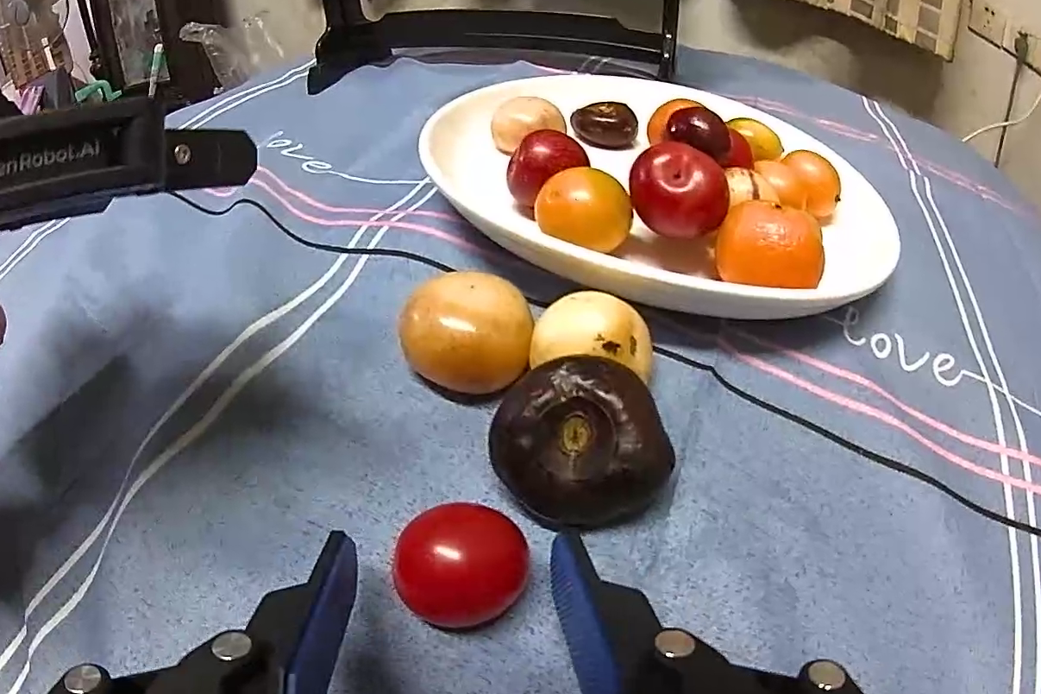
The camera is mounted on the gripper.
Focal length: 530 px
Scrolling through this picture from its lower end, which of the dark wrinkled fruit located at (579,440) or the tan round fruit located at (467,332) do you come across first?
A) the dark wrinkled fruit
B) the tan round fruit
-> A
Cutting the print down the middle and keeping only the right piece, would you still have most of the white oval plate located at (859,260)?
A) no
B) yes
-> B
